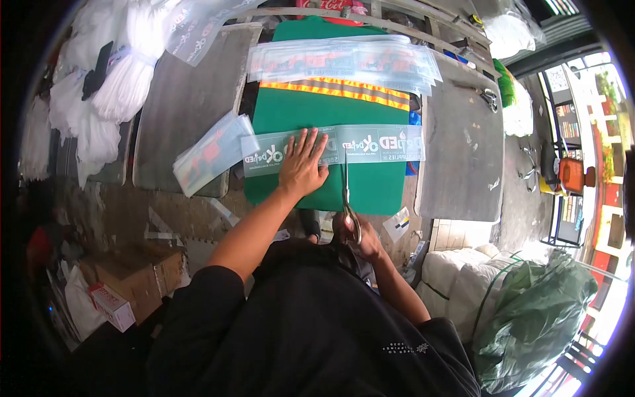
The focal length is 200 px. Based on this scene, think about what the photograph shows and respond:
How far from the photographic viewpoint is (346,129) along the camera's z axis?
479mm

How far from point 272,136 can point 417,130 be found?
0.39 meters

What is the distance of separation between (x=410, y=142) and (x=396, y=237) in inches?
39.64

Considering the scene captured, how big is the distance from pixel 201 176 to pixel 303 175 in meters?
0.27

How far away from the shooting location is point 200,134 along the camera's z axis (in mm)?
437

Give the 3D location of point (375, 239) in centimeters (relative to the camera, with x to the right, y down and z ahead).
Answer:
(9.8, 9.3, 42.2)

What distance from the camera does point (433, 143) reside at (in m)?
0.51

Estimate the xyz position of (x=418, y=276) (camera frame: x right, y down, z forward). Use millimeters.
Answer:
(697, 631, 1400)

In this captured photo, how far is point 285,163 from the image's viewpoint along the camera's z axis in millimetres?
453

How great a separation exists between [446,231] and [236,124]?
5.665ft

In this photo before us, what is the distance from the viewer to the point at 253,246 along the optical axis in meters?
0.34

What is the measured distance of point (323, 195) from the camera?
0.51 metres

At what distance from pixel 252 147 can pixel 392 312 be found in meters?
0.47

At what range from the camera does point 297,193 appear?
0.44 metres

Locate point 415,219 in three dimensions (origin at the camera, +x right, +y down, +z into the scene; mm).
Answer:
(628, 171, 1386)

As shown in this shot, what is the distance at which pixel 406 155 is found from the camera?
0.50 meters

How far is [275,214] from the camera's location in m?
0.39

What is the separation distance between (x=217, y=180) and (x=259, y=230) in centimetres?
21.9
